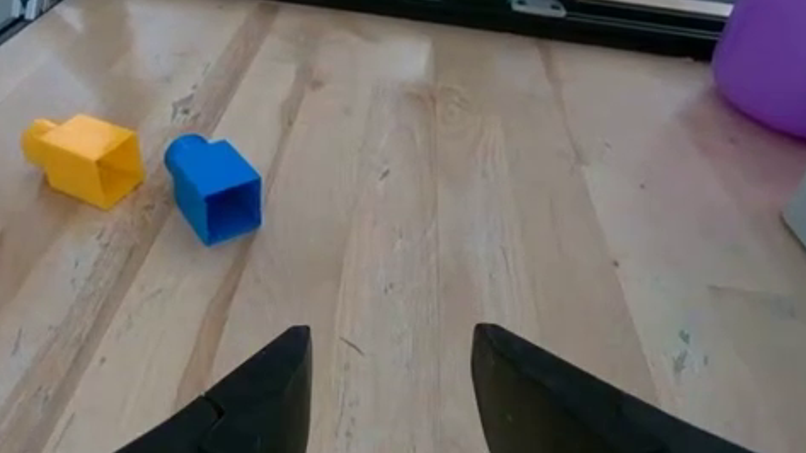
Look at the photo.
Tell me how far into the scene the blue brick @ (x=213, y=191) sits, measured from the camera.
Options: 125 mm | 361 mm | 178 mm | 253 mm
253 mm
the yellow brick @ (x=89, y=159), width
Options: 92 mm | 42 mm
42 mm
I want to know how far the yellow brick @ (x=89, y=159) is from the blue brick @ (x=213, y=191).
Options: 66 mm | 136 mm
66 mm
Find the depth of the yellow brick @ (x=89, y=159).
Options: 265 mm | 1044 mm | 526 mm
265 mm
